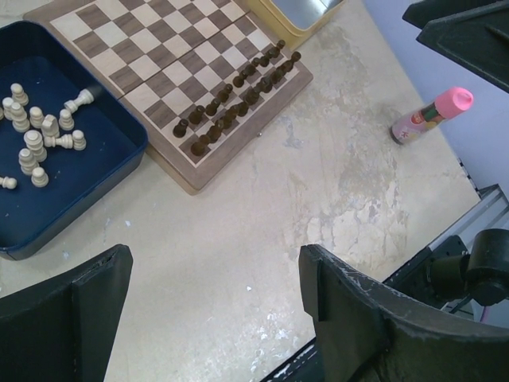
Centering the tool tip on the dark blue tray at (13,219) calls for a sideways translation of 22 centimetres left.
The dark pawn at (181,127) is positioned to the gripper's left.
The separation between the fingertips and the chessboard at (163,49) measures 38 centimetres.
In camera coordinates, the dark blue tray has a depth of 34 centimetres.
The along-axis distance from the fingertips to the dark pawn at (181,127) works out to 25 centimetres.
